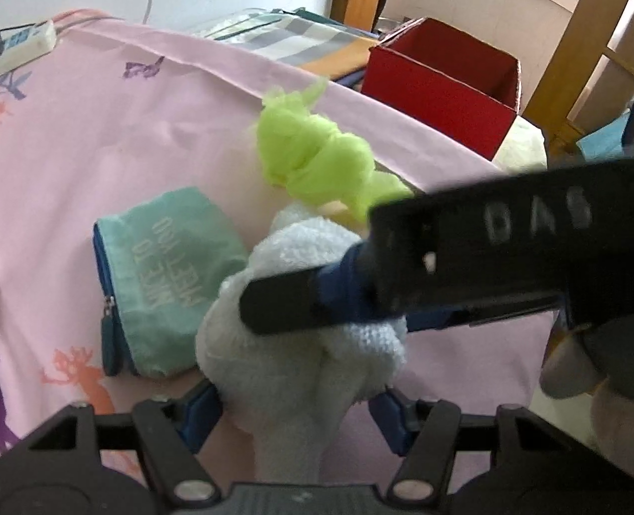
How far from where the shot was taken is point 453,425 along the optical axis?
3.25 inches

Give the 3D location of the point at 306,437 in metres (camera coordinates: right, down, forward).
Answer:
(-0.003, 0.064, 0.122)

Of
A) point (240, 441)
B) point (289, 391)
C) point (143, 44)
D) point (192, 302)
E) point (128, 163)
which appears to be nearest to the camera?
point (289, 391)

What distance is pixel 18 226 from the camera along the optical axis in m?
0.196

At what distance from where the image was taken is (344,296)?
0.322 feet

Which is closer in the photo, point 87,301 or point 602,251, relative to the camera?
point 602,251

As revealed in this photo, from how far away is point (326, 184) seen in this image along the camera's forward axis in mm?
201

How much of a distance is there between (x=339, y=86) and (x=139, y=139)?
0.192 m

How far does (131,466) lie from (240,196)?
0.169m

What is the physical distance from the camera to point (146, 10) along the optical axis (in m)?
0.595

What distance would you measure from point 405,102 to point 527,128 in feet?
1.175

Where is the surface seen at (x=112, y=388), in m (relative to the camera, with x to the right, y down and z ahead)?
(-0.100, 0.062, 0.154)

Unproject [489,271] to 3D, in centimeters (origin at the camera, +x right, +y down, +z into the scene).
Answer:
(3.1, 0.2, 6.1)

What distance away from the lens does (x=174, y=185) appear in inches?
9.14

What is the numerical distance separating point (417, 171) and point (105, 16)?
550 mm

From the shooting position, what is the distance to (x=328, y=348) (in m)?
0.119

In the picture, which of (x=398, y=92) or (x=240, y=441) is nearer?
(x=240, y=441)

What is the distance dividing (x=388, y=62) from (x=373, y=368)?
15.93 inches

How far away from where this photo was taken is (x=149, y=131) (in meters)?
0.262

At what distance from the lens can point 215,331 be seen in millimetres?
127

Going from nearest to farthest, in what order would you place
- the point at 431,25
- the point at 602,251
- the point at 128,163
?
the point at 602,251, the point at 128,163, the point at 431,25

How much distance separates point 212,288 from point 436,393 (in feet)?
0.413

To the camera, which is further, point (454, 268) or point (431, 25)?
point (431, 25)
